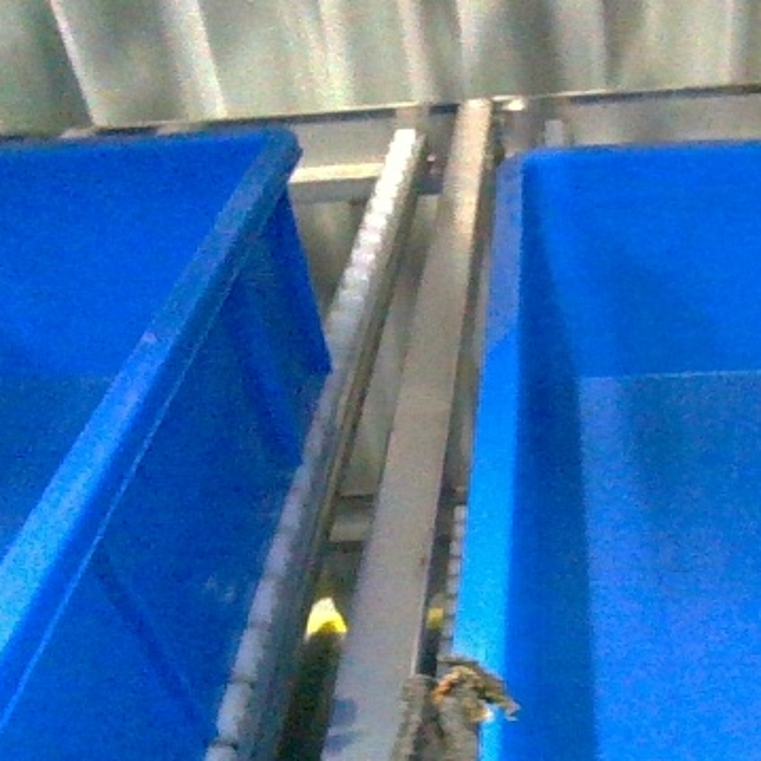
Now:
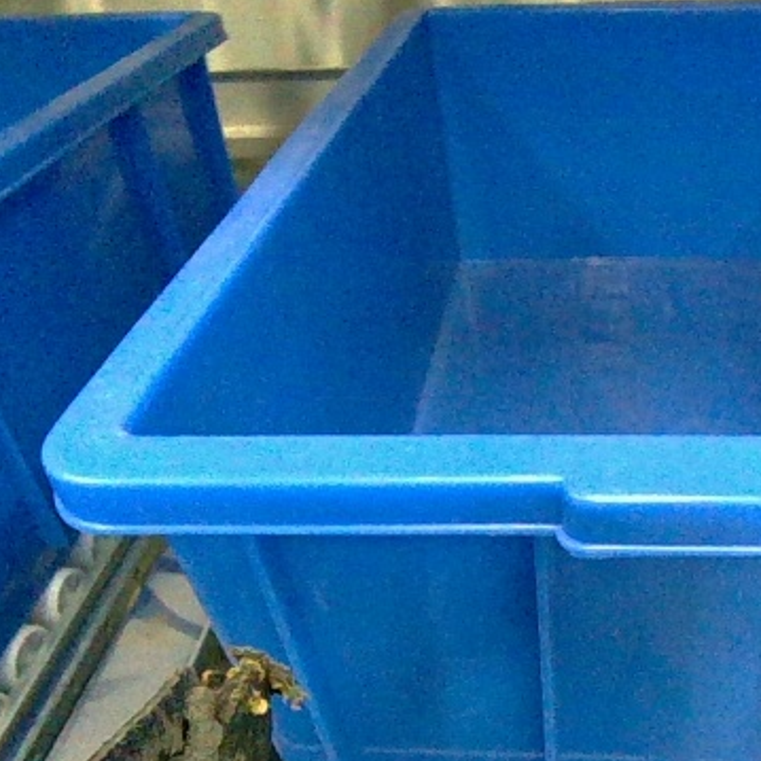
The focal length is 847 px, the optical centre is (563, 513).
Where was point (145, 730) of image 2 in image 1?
on the gripper
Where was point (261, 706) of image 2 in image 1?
on the gripper
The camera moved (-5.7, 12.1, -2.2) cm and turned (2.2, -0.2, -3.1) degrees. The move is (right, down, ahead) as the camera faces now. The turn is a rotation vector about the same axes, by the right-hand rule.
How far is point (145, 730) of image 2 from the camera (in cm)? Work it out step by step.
Same point in image 1: it moves with the camera, so can't triangulate
Estimated depth ≈ 8.4 cm
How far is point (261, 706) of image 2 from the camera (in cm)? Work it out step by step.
Same point in image 1: it moves with the camera, so can't triangulate
Estimated depth ≈ 9.6 cm
